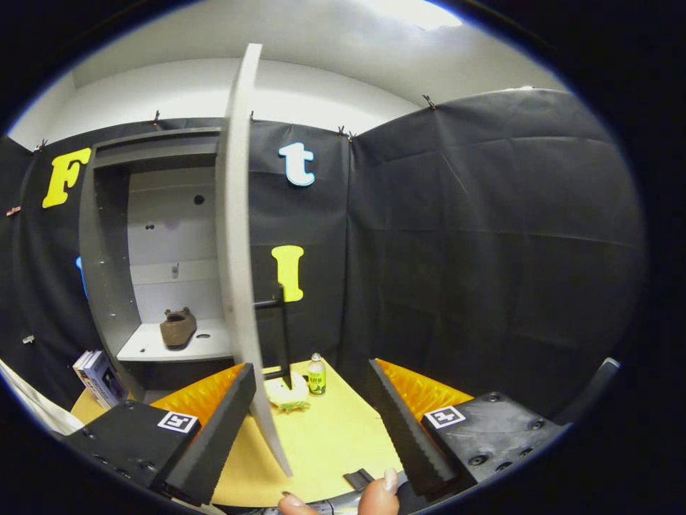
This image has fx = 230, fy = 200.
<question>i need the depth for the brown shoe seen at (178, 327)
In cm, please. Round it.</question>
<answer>I'd estimate 46 cm.</answer>
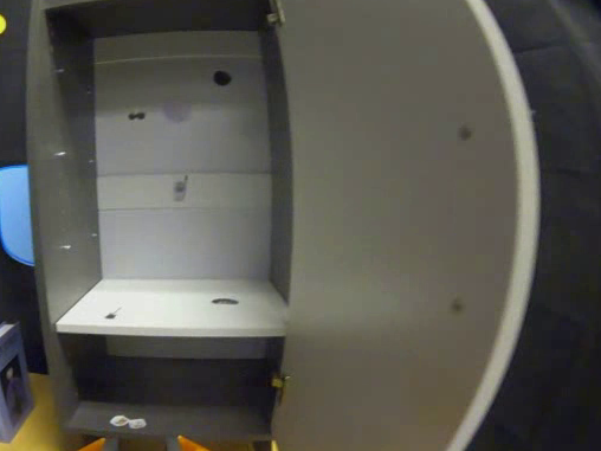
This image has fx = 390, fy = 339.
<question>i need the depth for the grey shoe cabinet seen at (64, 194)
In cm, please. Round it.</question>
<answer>I'd estimate 49 cm.</answer>
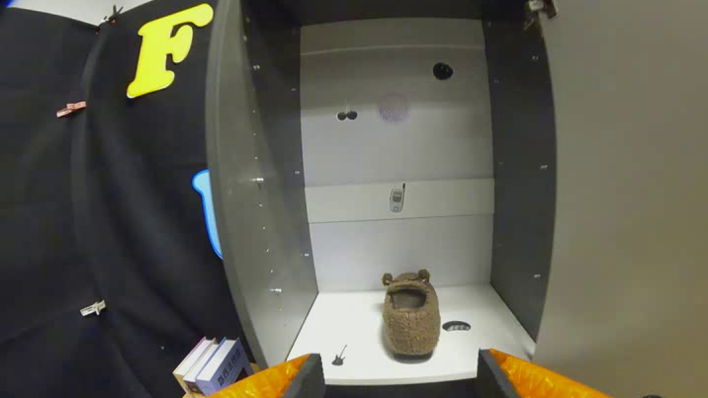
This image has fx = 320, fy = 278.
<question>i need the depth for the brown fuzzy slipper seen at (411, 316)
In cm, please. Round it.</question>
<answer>I'd estimate 37 cm.</answer>
